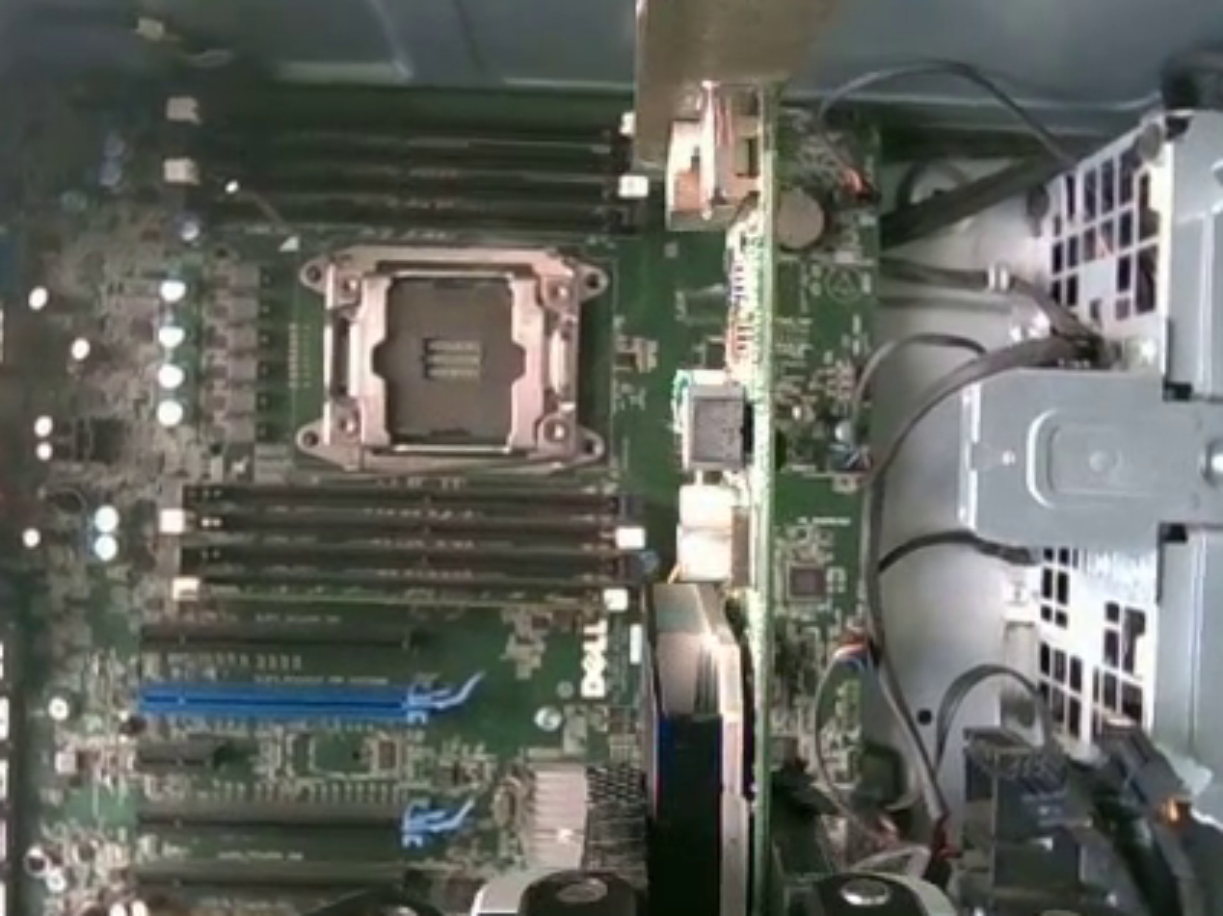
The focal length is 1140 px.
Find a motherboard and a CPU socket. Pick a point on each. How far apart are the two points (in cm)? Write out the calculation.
Motherboard: at (394, 394), depth ≈ 38.2 cm
CPU socket: at (452, 342), depth ≈ 38.3 cm
Gap across the image ≈ 2.6 cm
Depth gap = 38.3 - 38.2 = 0.1 cm
Straight-line distance = √(gap across the image² + depth gap²) = √(2.6² + 0.1²) = 2.6 cm
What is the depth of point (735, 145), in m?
0.141
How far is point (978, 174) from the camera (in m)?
0.406
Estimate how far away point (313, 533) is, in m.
0.382
